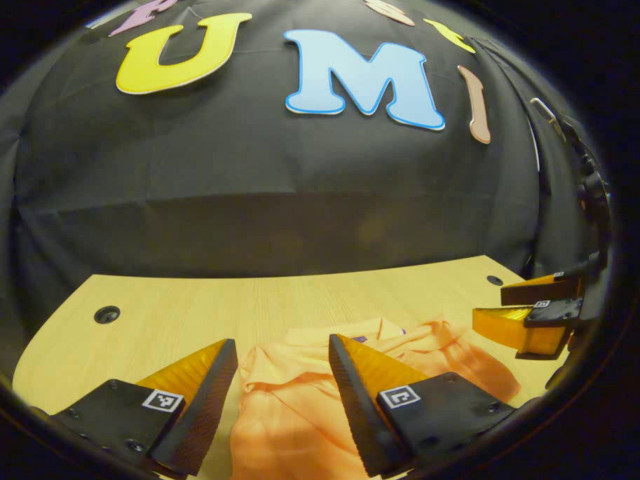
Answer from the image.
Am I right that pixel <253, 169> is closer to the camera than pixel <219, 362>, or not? nope
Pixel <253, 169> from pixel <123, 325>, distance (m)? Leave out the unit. 0.395
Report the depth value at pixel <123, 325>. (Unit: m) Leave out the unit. 0.237
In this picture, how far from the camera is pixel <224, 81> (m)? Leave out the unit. 0.289
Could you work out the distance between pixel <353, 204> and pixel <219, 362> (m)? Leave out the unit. 0.411
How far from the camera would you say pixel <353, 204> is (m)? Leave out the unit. 0.453
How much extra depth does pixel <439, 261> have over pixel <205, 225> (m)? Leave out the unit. 0.219
